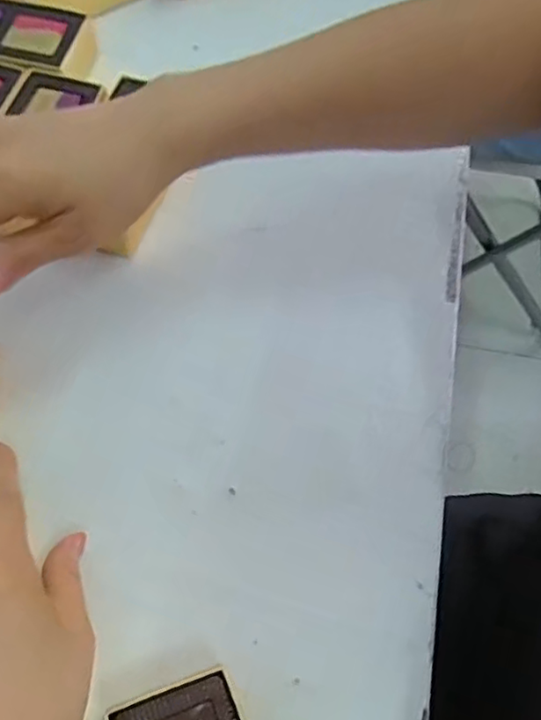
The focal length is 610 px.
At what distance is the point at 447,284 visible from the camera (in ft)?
1.31

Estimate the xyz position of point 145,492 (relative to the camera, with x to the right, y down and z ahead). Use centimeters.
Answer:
(-6.7, 7.2, 31.9)

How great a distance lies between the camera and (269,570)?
1.003ft

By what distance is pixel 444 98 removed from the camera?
33.5 centimetres

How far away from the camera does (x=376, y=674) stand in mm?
288

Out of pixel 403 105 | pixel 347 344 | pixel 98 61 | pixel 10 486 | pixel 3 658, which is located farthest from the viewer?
pixel 98 61

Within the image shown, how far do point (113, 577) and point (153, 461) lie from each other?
0.07 m

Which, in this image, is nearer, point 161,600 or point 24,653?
point 24,653

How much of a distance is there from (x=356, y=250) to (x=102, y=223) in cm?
18.1

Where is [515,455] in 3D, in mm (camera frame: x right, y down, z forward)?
(413, 170, 1098)

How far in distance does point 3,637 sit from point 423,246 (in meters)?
0.33

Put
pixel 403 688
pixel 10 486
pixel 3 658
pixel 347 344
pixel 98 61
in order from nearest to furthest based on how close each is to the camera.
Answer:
1. pixel 3 658
2. pixel 10 486
3. pixel 403 688
4. pixel 347 344
5. pixel 98 61

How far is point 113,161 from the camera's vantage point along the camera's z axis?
281 millimetres

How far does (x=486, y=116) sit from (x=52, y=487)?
0.29 meters

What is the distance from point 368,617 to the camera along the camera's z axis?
0.982 feet

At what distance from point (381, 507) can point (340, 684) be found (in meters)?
0.09

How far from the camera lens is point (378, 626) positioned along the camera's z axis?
11.71 inches

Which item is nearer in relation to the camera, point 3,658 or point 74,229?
point 3,658

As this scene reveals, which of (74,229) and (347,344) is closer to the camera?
(74,229)

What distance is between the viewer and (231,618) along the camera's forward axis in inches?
11.52

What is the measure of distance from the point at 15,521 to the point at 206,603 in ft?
0.34

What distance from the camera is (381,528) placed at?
0.32 meters

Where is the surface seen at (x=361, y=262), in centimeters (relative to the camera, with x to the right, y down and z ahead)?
(5.5, -6.0, 40.8)
